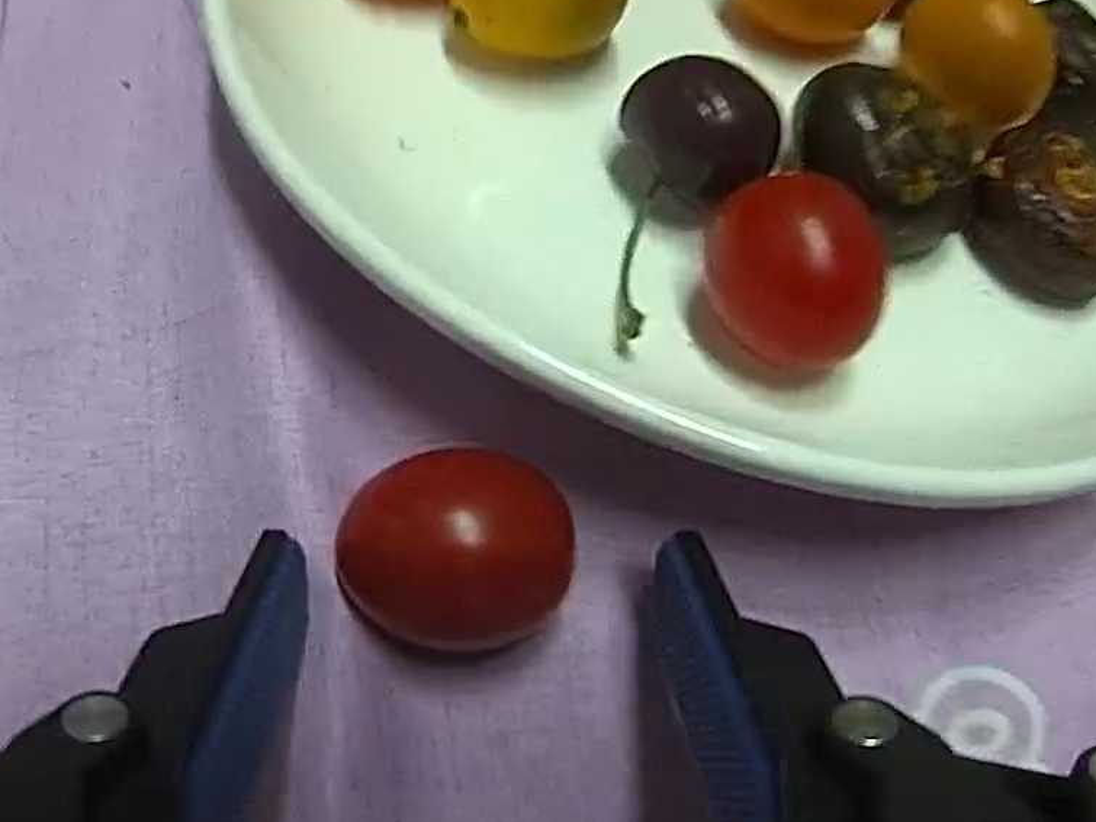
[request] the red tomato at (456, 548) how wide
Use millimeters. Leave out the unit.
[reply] 33
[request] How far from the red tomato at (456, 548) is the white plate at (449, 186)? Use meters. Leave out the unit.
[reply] 0.075
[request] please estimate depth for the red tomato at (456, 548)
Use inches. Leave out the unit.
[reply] 4.4
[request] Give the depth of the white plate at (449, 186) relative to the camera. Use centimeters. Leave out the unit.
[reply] 16.5
